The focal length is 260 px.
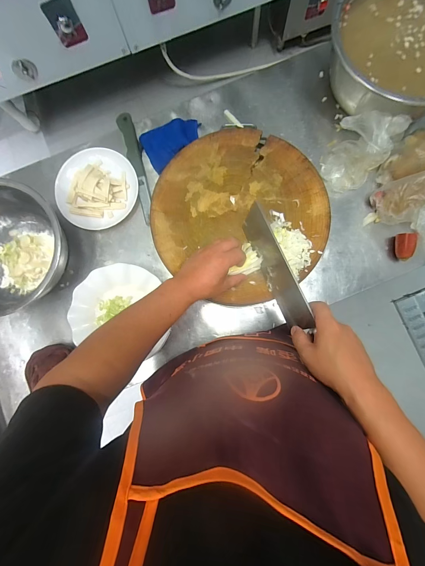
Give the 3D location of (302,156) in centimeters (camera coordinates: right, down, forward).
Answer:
(18.7, -26.4, 55.3)

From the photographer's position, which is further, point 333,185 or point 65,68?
point 65,68

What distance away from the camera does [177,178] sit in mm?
556

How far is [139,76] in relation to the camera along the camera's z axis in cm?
154.4

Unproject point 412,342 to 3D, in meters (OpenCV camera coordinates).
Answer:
(1.036, 0.310, 1.370)

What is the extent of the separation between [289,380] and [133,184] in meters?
0.54

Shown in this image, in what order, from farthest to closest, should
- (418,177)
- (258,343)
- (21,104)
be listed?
(21,104)
(418,177)
(258,343)

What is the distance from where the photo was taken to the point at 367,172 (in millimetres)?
598

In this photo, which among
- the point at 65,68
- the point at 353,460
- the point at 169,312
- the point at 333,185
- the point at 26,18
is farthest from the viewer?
the point at 65,68

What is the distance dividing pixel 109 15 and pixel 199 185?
99.8cm

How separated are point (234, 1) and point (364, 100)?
0.93 meters

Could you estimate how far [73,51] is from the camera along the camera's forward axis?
41.15 inches

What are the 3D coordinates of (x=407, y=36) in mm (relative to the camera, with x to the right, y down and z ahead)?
(416, -528, 565)

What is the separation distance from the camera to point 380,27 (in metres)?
0.57

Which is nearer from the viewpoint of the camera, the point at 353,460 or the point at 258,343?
the point at 353,460

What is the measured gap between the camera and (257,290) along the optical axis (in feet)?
1.73

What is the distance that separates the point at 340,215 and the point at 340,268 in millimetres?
124

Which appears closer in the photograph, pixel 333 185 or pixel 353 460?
pixel 353 460

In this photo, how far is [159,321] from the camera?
1.347 ft

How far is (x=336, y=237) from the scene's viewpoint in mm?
616

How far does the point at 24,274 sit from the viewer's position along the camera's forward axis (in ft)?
1.98

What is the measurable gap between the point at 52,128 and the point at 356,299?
1989mm

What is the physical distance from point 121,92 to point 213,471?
6.457ft
